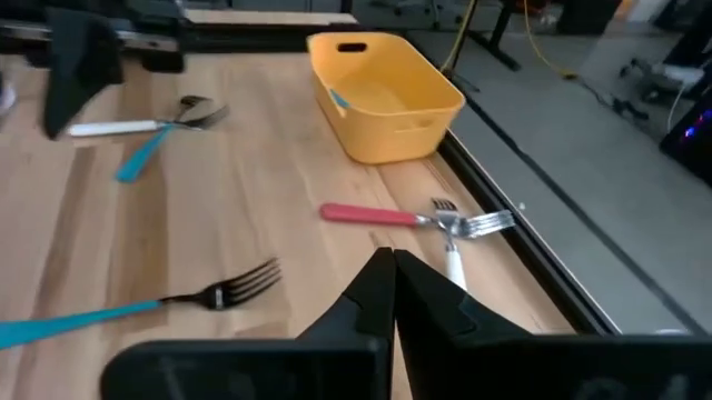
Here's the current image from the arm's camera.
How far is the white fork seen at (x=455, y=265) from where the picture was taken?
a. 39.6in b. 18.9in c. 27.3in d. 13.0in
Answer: d.
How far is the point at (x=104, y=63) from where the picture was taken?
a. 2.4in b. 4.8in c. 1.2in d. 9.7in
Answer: d.
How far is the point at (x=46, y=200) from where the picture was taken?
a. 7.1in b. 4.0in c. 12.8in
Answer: c.
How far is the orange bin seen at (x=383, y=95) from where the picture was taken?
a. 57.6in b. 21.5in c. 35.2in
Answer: b.
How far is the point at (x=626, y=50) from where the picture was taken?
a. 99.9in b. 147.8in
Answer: b.
